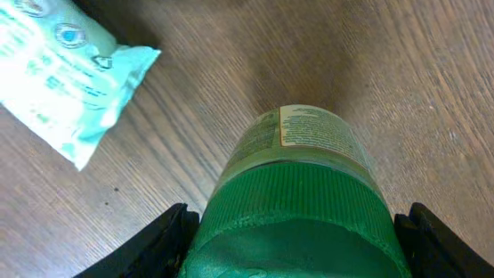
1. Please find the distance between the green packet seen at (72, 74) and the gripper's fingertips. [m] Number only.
0.122
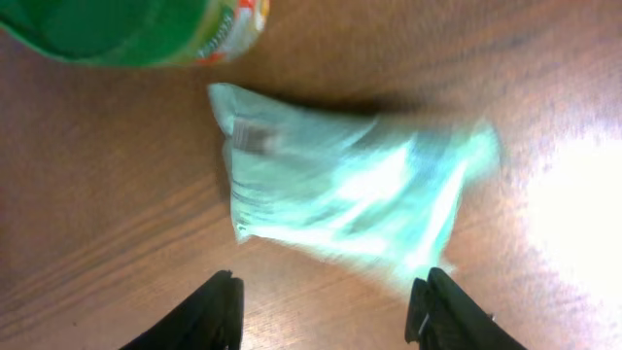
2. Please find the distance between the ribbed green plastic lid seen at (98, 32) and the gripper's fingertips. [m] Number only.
0.095
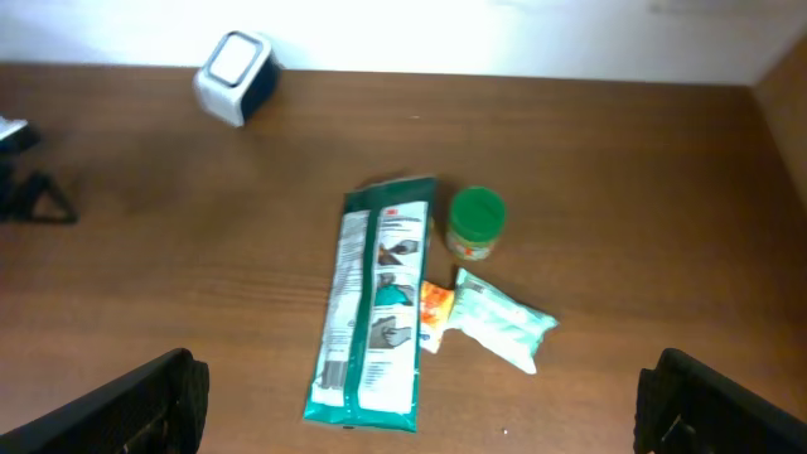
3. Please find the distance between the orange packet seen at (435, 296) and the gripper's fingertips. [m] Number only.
0.407
